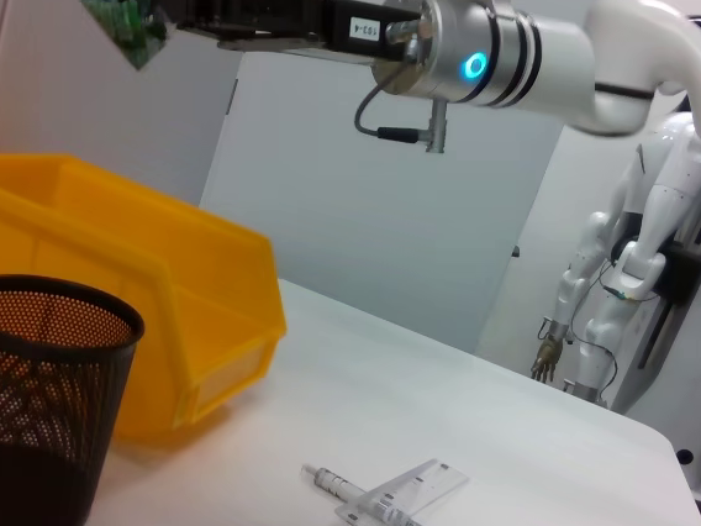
depth of the spot at pixel (626, 177)
a. 595.8 centimetres
b. 214.8 centimetres
c. 357.7 centimetres
d. 992.3 centimetres
b. 214.8 centimetres
From the camera, how far is the spot at pixel (647, 362)?
a. 203.8 centimetres
b. 48.1 centimetres
c. 99.1 centimetres
d. 23.4 centimetres
a. 203.8 centimetres
Distance of the spot at pixel (307, 290) relative to the spot at pixel (626, 177)?
a. 281.9 centimetres
b. 84.4 centimetres
c. 154.2 centimetres
c. 154.2 centimetres
